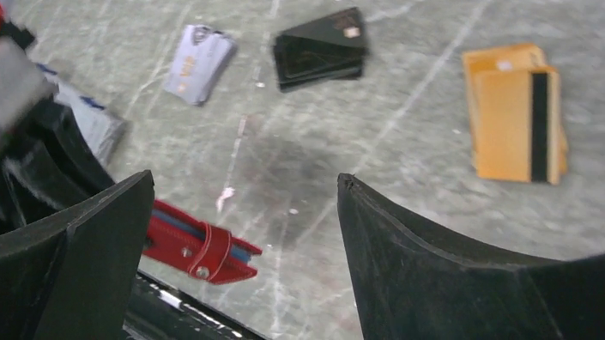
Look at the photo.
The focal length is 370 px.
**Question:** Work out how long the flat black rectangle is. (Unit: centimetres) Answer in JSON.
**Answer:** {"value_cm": 9.8}

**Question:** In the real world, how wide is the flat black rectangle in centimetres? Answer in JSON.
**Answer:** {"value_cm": 6.4}

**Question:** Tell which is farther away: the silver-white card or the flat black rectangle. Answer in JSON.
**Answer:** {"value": "silver-white card"}

